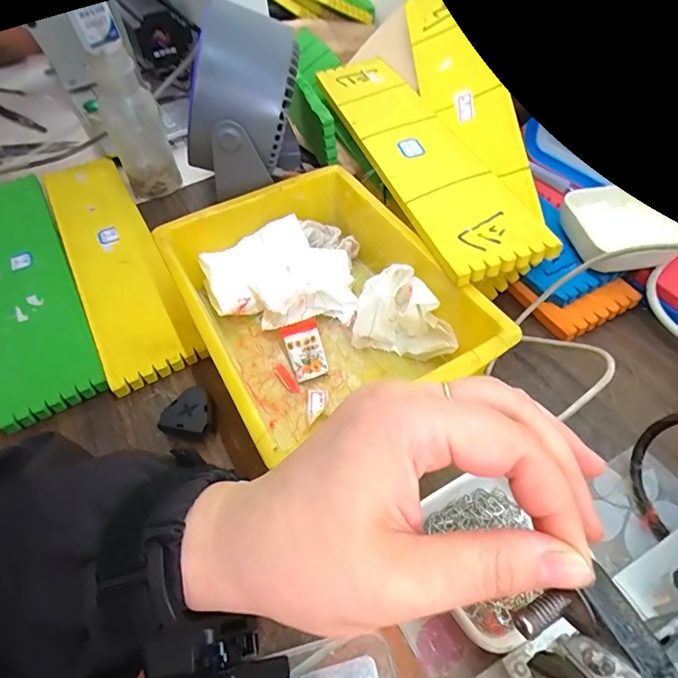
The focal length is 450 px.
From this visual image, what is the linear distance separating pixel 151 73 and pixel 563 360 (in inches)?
27.82

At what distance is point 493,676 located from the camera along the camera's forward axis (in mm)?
222

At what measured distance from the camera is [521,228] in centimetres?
32.5

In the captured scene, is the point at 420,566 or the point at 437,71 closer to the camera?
the point at 420,566

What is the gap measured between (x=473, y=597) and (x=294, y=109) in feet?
1.705

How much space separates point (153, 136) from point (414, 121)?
0.282 m

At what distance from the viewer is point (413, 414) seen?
14.2cm

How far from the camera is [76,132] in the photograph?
0.616m

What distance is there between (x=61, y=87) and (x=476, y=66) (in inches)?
25.98

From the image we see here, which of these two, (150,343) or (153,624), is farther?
(150,343)

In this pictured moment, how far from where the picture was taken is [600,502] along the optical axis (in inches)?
11.39

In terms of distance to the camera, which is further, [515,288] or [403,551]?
[515,288]

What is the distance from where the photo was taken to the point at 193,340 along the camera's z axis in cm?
37.2

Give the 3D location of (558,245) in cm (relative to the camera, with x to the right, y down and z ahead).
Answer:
(15.2, -6.5, 31.2)

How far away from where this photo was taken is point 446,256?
1.055 ft

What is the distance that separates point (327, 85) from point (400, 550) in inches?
20.03

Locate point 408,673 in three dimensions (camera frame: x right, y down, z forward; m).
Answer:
(0.037, 0.177, 0.238)

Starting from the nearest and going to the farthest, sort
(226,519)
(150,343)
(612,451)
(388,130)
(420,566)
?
(420,566) → (226,519) → (612,451) → (150,343) → (388,130)

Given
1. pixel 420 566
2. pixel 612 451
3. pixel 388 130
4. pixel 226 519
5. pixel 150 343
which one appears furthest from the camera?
pixel 388 130

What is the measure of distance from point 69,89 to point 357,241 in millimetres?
605

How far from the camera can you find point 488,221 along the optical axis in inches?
13.20

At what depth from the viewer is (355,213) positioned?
1.333 feet

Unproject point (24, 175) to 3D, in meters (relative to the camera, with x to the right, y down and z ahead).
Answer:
(-0.393, -0.203, 0.561)
